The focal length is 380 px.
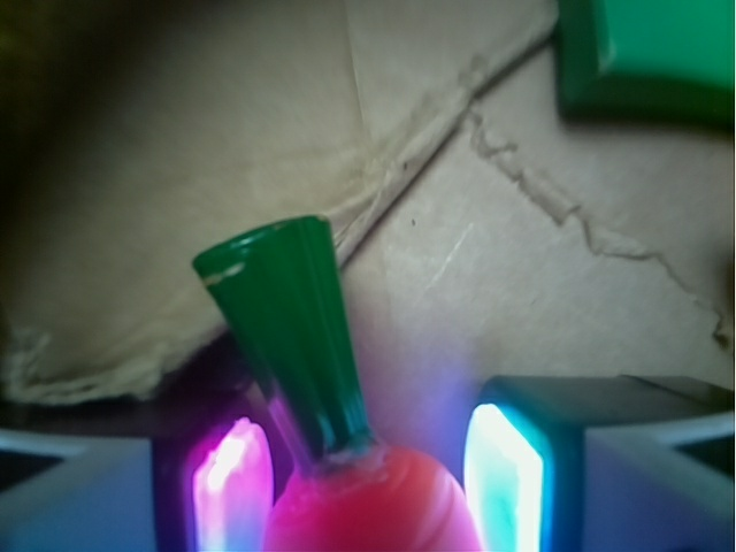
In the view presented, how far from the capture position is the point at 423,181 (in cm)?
7.1

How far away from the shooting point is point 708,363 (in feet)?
0.20

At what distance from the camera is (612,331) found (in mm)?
65

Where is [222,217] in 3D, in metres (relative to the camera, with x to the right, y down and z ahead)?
(-0.026, -0.013, 0.077)

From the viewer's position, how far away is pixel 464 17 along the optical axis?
72 millimetres

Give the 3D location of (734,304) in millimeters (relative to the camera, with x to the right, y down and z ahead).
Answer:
(70, 4, 61)

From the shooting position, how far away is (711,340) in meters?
0.06

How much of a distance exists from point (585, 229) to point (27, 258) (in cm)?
12.0

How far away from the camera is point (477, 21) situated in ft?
0.24

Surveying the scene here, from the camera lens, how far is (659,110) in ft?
0.21

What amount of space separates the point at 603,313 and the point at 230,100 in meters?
0.08

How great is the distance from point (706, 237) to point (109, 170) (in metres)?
0.12

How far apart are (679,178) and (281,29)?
0.278 ft

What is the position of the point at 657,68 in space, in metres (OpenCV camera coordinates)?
(0.049, -0.034, 0.055)

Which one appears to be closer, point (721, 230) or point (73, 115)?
point (721, 230)

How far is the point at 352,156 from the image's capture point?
0.07m

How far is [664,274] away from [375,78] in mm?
65

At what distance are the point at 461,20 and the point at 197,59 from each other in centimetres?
5.7

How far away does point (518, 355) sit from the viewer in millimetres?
67
